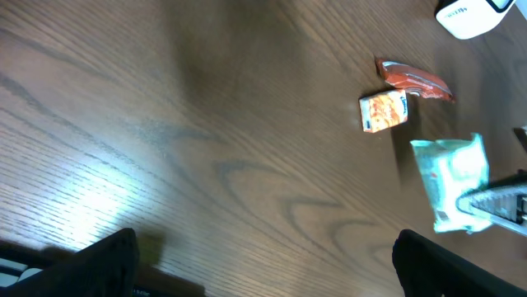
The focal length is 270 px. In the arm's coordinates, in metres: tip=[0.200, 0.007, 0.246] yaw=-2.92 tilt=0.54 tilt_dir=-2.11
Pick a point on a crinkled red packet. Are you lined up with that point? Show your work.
Crinkled red packet: pixel (408, 78)
Going straight down, the gripper lands at: (184, 160)
Gap right in the picture ≈ 0.333 m
Gap up in the picture ≈ 0.122 m
Picture right, in the arm's axes = (cos(yaw), sin(yaw)) = (cos(-2.92), sin(-2.92)) = (-0.976, -0.220)
Picture up, in the arm's axes = (-sin(yaw), cos(yaw)) = (0.220, -0.976)
Move = gap right × picture right + gap up × picture up = 0.333 × (-0.976, -0.220) + 0.122 × (0.220, -0.976) = (-0.298, -0.192) m
New position = tip + move = (0.200, 0.007) + (-0.298, -0.192) = (-0.098, -0.185) m
Distance to move = √((-0.298)² + (-0.192)²) = 0.354 m
Lined up (within 0.02 m)? 0.354 ≥ 0.02, so no
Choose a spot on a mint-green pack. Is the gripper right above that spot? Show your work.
Mint-green pack: pixel (453, 164)
Going straight down, the gripper lands at: (184, 160)
Gap right in the picture ≈ 0.295 m
Gap up in the picture ≈ 0.001 m
Picture right, in the arm's axes = (cos(yaw), sin(yaw)) = (cos(-2.92), sin(-2.92)) = (-0.976, -0.220)
Picture up, in the arm's axes = (-sin(yaw), cos(yaw)) = (0.220, -0.976)
Move = gap right × picture right + gap up × picture up = 0.295 × (-0.976, -0.220) + 0.001 × (0.220, -0.976) = (-0.288, -0.066) m
New position = tip + move = (0.200, 0.007) + (-0.288, -0.066) = (-0.088, -0.059) m
Distance to move = √((-0.288)² + (-0.066)²) = 0.295 m
Lined up (within 0.02 m)? 0.295 ≥ 0.02, so no
